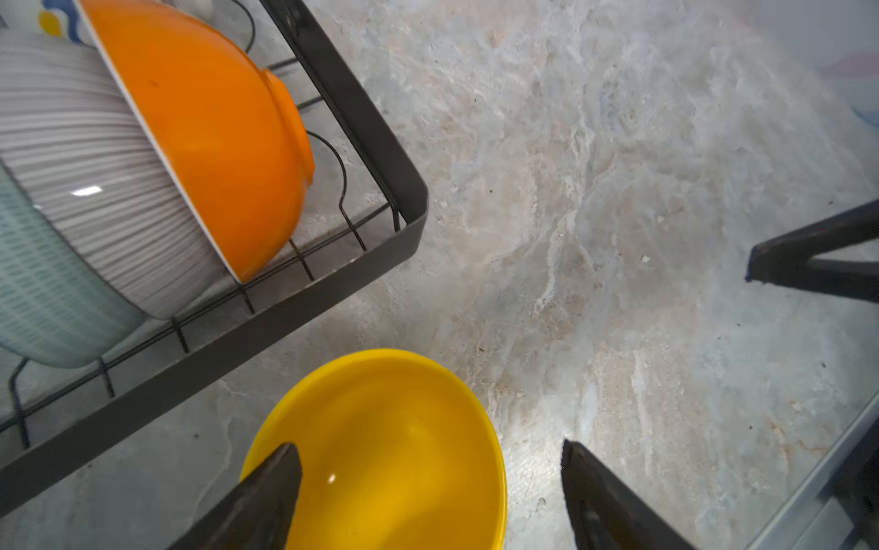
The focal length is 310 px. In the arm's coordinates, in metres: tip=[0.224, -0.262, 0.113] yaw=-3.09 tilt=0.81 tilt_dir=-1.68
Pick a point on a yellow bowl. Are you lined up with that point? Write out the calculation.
Yellow bowl: pixel (389, 428)
Where the gripper would land if lowered straight down: (410, 427)
Gap right in the picture ≈ -0.011 m
Gap up in the picture ≈ 0.000 m
Picture right, in the arm's axes = (cos(yaw), sin(yaw)) = (cos(-3.09), sin(-3.09)) = (-0.999, -0.052)
Picture up, in the arm's axes = (-sin(yaw), cos(yaw)) = (0.052, -0.999)
Move = gap right · picture right + gap up · picture up = -0.011 · (-0.999, -0.052) + 0.000 · (0.052, -0.999) = (0.011, 0.001) m
Goal = tip + move = (0.224, -0.262) + (0.011, 0.001) = (0.235, -0.261) m
Distance to move = √(0.011² + 0.001²) = 0.011 m
Lined up (within 0.02 m)? 0.011 < 0.02, so yes
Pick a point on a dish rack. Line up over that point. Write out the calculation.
Dish rack: pixel (120, 419)
Where the gripper would land if lowered straight down: (410, 427)
Gap right in the picture ≈ -0.119 m
Gap up in the picture ≈ 0.008 m
Picture right, in the arm's axes = (cos(yaw), sin(yaw)) = (cos(-3.09), sin(-3.09)) = (-0.999, -0.052)
Picture up, in the arm's axes = (-sin(yaw), cos(yaw)) = (0.052, -0.999)
Move = gap right · picture right + gap up · picture up = -0.119 · (-0.999, -0.052) + 0.008 · (0.052, -0.999) = (0.119, -0.002) m
Goal = tip + move = (0.224, -0.262) + (0.119, -0.002) = (0.343, -0.264) m
Distance to move = √(0.119² + (-0.002)²) = 0.119 m
Lined up to begin with (within 0.02 m)? 0.119 ≥ 0.02, so no
